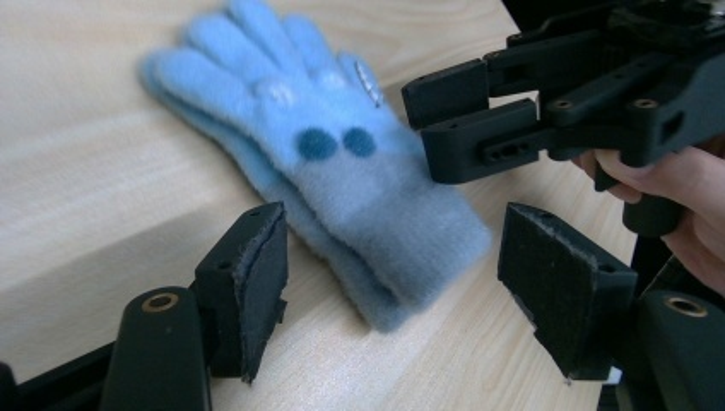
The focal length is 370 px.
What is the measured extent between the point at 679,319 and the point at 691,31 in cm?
12.4

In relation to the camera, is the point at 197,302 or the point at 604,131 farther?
the point at 604,131

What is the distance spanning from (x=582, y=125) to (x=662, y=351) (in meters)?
0.09

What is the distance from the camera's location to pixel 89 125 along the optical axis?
0.348 feet

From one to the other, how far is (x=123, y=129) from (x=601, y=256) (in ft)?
0.42

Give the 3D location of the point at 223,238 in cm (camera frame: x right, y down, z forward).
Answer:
(-2.9, 0.7, 7.8)

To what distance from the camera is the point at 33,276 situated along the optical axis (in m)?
0.09

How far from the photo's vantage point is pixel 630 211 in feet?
0.61

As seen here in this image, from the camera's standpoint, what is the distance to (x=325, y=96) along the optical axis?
14.4cm

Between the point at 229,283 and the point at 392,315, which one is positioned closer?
the point at 229,283

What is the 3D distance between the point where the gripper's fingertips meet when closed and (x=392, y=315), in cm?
3.4

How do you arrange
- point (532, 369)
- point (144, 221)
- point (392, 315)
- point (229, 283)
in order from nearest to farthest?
1. point (229, 283)
2. point (144, 221)
3. point (392, 315)
4. point (532, 369)

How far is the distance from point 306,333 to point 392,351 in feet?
0.12

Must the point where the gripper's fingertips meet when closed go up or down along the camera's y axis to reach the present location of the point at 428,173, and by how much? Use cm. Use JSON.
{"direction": "up", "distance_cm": 2.0}

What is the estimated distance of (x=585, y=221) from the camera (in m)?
0.29

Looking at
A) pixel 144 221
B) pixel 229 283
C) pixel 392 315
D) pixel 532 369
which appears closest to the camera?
pixel 229 283

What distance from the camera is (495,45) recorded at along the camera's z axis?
0.31 m

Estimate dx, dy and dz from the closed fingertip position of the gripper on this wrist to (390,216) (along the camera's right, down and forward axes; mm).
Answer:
(0, -4, 18)

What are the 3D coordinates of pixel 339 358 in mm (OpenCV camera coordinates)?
(-8, 52, 125)

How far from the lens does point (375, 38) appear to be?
209mm

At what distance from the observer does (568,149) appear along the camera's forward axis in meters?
0.13

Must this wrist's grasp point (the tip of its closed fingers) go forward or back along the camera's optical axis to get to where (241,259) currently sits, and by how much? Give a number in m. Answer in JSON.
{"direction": "back", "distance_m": 0.043}

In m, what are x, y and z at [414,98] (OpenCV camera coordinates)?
(0.024, -0.050, 0.174)

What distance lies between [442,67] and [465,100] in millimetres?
78

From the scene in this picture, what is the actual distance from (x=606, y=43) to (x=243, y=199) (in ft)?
0.54

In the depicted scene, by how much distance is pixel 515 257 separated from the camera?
0.09 m
